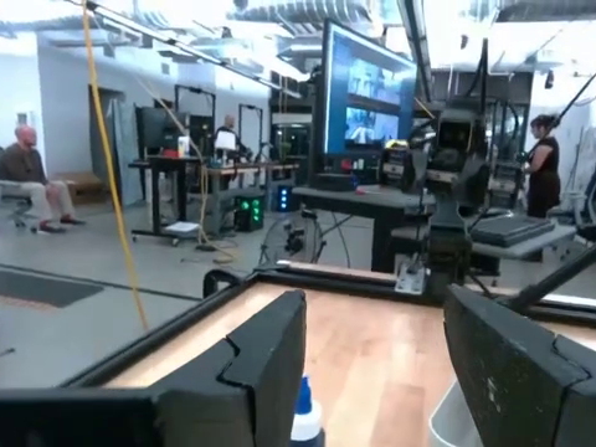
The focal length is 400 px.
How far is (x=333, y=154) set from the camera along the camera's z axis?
1380 millimetres

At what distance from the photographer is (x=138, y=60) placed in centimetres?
531.1

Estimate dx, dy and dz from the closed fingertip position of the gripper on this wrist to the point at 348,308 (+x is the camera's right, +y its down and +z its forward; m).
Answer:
(0.072, 0.134, 0.613)

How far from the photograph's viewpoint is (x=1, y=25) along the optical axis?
16.716 ft

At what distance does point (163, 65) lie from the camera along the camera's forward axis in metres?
5.339

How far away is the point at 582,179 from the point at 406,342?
4581 mm

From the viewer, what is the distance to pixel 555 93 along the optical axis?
174.44 inches

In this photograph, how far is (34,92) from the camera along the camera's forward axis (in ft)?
16.583

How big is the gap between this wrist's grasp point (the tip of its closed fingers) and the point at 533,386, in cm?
4.9

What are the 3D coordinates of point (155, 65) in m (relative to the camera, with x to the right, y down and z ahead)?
(-1.803, -2.026, 5.327)

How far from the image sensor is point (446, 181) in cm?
50.7

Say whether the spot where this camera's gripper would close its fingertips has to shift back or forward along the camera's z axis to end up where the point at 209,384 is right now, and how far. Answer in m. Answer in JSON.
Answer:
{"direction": "back", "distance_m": 0.048}

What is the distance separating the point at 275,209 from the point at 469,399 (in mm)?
5130

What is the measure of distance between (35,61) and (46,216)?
1861 millimetres

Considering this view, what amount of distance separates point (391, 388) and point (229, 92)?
17.883 feet

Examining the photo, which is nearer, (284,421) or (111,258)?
(284,421)

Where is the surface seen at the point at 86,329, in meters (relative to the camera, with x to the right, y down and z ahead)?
(-1.268, 0.641, 2.525)

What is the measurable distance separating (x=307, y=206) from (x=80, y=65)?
520.7cm

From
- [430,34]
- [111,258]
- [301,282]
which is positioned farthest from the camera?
[430,34]

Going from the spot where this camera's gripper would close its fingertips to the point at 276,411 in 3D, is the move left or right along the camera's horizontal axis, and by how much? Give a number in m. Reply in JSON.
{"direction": "left", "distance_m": 0.024}

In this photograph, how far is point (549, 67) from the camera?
435.4 cm

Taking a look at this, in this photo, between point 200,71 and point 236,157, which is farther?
point 200,71

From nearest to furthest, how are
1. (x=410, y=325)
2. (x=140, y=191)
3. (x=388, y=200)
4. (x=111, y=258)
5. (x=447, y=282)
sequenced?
(x=410, y=325) < (x=447, y=282) < (x=388, y=200) < (x=111, y=258) < (x=140, y=191)

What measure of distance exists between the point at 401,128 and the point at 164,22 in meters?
4.255

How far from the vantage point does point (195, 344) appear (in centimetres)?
57.4

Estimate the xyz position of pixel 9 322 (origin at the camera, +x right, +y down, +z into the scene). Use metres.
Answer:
(-1.761, 0.607, 2.607)

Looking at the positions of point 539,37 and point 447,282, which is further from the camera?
point 539,37
